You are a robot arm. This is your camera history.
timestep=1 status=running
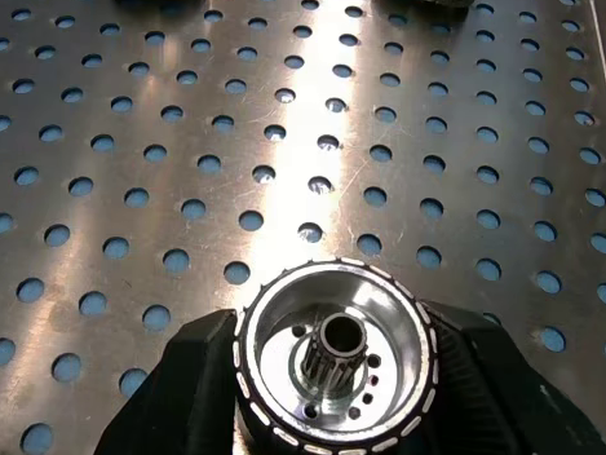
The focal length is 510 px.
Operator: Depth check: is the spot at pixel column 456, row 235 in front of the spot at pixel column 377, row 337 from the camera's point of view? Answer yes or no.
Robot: No.
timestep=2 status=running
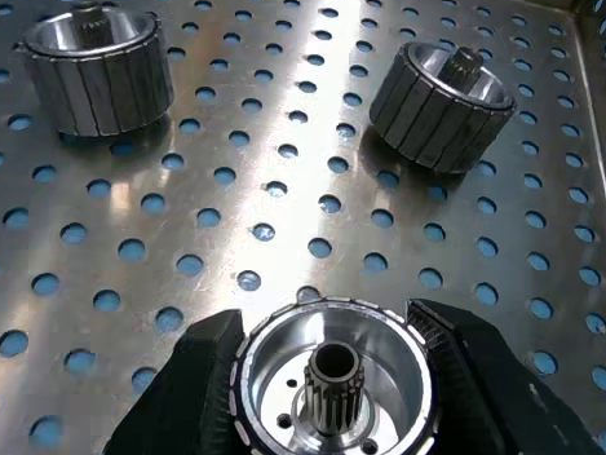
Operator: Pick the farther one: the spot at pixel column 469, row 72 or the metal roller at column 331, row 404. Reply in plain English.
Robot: When the spot at pixel column 469, row 72 and the metal roller at column 331, row 404 are compared by camera distance, the farther is the spot at pixel column 469, row 72.
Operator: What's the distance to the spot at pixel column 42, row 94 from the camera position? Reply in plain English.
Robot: In camera coordinates, the spot at pixel column 42, row 94 has a depth of 142 millimeters.
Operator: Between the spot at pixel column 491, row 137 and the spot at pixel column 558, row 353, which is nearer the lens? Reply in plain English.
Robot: The nearer to the camera, of the spot at pixel column 558, row 353 and the spot at pixel column 491, row 137, is the spot at pixel column 558, row 353.
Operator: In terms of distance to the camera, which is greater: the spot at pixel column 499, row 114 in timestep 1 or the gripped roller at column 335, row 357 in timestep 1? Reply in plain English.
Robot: Between the spot at pixel column 499, row 114 in timestep 1 and the gripped roller at column 335, row 357 in timestep 1, the one lying at greater depth is the spot at pixel column 499, row 114 in timestep 1.
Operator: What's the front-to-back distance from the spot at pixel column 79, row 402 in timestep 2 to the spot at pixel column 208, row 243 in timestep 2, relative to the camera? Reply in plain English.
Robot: The spot at pixel column 208, row 243 in timestep 2 is farther from the camera than the spot at pixel column 79, row 402 in timestep 2 by 29 millimeters.
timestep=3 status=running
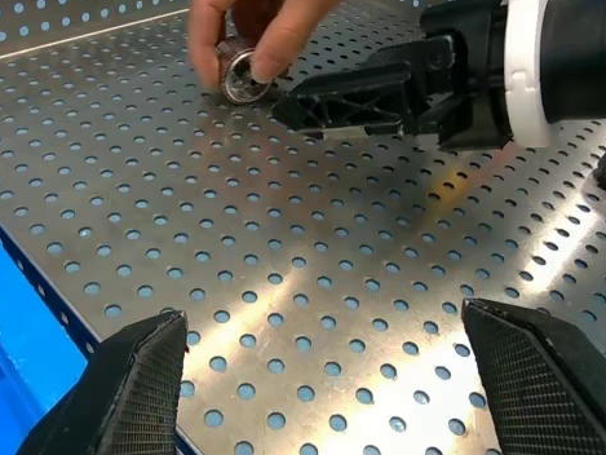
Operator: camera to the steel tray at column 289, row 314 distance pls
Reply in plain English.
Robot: The scene depth at the steel tray at column 289, row 314 is 202 millimeters.
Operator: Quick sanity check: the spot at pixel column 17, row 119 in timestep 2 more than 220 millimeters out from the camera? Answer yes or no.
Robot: No.
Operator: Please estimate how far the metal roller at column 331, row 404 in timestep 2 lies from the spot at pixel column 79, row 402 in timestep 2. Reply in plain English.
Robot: Measured in 3D, the distance from the metal roller at column 331, row 404 in timestep 2 to the spot at pixel column 79, row 402 in timestep 2 is 56 millimeters.
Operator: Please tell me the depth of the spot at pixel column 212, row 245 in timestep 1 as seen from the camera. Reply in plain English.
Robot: Seen from the camera, the spot at pixel column 212, row 245 in timestep 1 lies at a depth of 122 millimeters.
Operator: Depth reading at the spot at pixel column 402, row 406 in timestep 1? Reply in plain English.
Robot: The spot at pixel column 402, row 406 in timestep 1 is at a depth of 90 millimeters.
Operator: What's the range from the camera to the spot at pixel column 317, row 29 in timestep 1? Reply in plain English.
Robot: Looking through the camera, the spot at pixel column 317, row 29 in timestep 1 is about 171 millimeters away.
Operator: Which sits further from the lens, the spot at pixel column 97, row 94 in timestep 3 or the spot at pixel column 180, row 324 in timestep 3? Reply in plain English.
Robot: Of the spot at pixel column 180, row 324 in timestep 3 and the spot at pixel column 97, row 94 in timestep 3, the one with the larger depth is the spot at pixel column 97, row 94 in timestep 3.
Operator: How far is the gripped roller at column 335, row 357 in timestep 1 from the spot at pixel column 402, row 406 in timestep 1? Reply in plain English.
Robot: The distance of the gripped roller at column 335, row 357 in timestep 1 from the spot at pixel column 402, row 406 in timestep 1 is about 15 millimeters.
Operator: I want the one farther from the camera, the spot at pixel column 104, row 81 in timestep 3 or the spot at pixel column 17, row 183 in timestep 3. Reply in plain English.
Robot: Of the spot at pixel column 104, row 81 in timestep 3 and the spot at pixel column 17, row 183 in timestep 3, the one with the larger depth is the spot at pixel column 104, row 81 in timestep 3.
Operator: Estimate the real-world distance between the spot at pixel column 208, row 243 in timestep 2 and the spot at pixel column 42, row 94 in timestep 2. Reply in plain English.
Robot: The real-world distance between the spot at pixel column 208, row 243 in timestep 2 and the spot at pixel column 42, row 94 in timestep 2 is approximately 66 millimeters.
